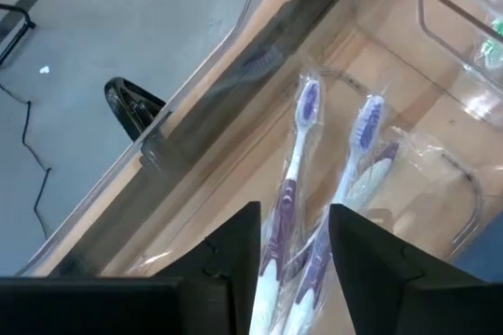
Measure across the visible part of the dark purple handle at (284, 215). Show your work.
Actual size ≈ 4.8 cm
Edges: (274, 259), (293, 180)
Size in the image = √((293 - 274)² + (259 - 180)²) = 81 px
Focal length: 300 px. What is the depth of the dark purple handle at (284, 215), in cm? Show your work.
Distance from the camera = focal length × actual size / size in the image = 300 × 4.8 / 81 = 17.8 cm
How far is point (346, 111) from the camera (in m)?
0.195
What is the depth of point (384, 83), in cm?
19.4
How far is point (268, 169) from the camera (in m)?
0.197
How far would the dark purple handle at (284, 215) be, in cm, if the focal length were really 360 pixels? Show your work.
Distance from the camera = focal length × actual size / size in the image = 360 × 4.8 / 81 = 21.3 cm
